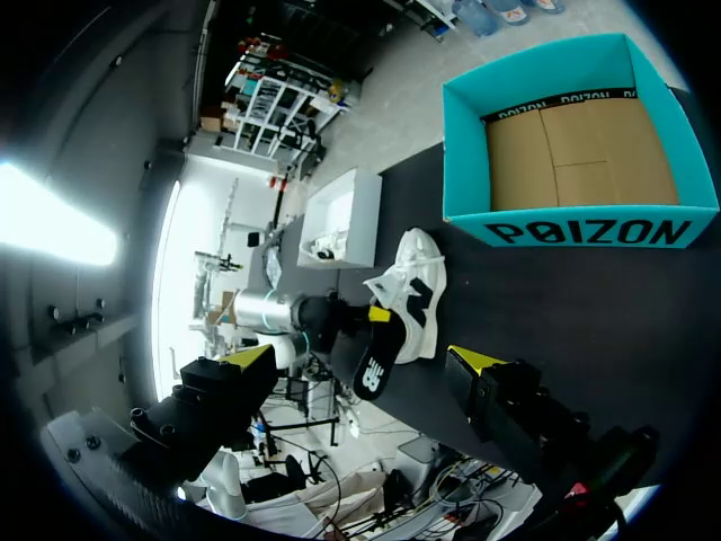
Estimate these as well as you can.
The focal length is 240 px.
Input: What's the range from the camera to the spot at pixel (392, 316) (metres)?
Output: 0.45 metres
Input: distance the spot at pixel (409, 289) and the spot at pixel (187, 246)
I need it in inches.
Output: 194 inches
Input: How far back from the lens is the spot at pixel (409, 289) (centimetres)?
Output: 45 centimetres
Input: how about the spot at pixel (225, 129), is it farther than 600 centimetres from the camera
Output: no
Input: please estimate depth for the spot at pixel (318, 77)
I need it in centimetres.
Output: 251 centimetres
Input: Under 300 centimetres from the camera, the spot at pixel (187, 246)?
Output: no
